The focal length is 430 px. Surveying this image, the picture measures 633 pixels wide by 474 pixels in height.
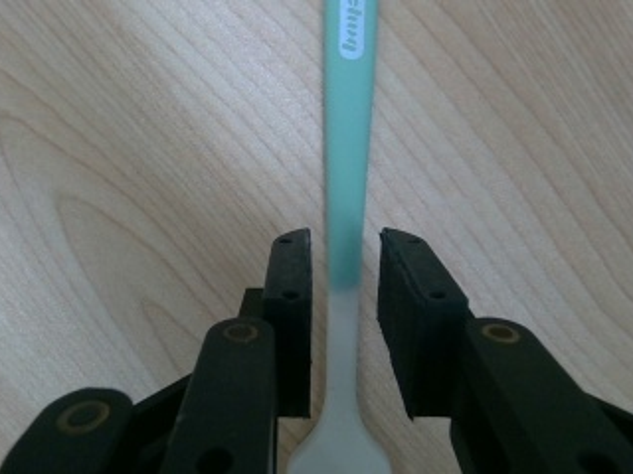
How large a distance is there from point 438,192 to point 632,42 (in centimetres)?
7.5

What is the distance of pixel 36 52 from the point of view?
12.1 cm

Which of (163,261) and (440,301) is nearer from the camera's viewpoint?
(440,301)

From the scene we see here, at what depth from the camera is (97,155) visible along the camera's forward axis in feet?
0.406

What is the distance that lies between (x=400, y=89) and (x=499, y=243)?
0.183 ft

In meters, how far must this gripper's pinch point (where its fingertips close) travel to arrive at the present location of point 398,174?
0.035

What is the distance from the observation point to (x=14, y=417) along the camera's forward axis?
12.6 centimetres

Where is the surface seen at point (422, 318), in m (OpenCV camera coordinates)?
(0.018, 0.014, 0.072)

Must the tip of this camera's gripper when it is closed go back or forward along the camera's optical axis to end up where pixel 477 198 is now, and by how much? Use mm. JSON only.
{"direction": "forward", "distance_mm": 19}

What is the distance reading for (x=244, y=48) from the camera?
0.409ft

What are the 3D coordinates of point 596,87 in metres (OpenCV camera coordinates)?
(0.086, -0.046, 0.132)

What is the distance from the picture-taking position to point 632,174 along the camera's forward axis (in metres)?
0.134

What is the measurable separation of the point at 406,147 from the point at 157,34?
3.14 inches

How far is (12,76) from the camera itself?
0.121 m

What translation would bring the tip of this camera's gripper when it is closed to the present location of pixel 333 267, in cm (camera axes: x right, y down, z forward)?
(-0.3, 0.2, 0.3)

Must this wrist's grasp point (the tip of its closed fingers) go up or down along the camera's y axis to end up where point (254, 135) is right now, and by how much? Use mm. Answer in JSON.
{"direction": "up", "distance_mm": 36}

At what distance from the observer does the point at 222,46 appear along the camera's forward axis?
0.124 metres

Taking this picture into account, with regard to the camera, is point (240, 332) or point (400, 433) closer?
point (240, 332)

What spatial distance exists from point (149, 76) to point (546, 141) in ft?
0.395

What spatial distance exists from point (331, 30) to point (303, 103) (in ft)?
0.071

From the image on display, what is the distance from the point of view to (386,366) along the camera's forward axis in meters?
0.133

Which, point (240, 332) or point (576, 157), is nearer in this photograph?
point (240, 332)

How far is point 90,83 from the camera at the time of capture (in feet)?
0.402

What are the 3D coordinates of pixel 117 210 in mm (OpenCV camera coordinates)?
(-58, -8, 125)

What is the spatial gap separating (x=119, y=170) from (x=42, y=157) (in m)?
0.022
